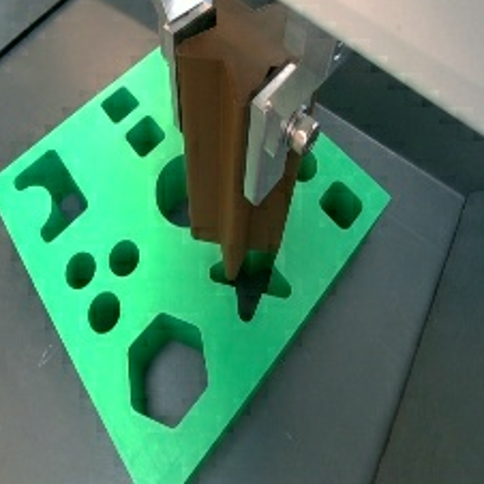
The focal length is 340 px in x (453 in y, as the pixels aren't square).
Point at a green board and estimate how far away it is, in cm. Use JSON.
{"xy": [88, 210], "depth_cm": 25.8}
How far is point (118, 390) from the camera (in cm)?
20.6
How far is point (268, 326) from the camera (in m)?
0.219
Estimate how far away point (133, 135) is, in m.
0.296
